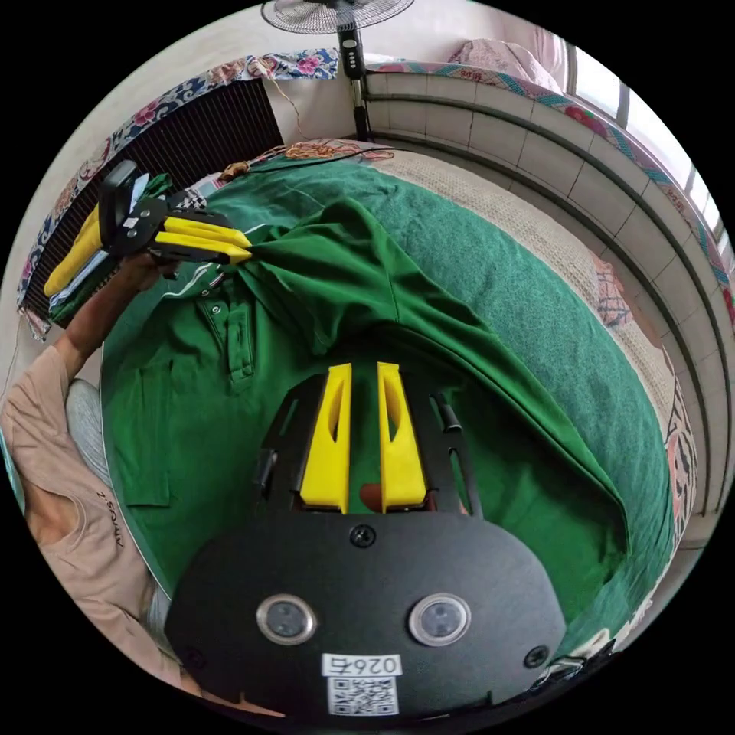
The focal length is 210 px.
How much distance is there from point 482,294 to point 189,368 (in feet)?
1.40

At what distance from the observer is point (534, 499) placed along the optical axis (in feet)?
0.58

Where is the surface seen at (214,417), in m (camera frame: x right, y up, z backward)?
(-0.191, -0.055, -0.219)

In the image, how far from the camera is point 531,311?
0.825 feet

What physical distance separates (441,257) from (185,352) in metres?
0.41

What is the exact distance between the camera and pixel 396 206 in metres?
0.34

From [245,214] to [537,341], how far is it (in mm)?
722

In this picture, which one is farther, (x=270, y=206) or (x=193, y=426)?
(x=270, y=206)

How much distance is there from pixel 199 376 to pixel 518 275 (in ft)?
1.62

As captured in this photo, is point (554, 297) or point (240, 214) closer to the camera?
point (554, 297)

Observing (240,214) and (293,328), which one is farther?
(240,214)

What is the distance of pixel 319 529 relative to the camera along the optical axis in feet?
0.15

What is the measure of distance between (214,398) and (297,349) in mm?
125

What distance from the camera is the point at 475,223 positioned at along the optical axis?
316 millimetres

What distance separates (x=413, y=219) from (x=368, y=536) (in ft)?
1.43

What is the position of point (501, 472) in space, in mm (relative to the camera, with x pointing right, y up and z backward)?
(146, -111, -196)

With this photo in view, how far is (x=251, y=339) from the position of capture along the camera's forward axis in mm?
265

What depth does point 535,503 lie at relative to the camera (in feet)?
0.58

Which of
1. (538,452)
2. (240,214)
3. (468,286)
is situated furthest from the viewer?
(240,214)

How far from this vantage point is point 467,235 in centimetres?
30.4

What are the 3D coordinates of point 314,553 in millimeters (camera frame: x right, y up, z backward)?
(-14, -45, -41)

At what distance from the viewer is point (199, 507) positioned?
7.49 inches

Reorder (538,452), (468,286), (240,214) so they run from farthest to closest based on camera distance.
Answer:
(240,214), (468,286), (538,452)
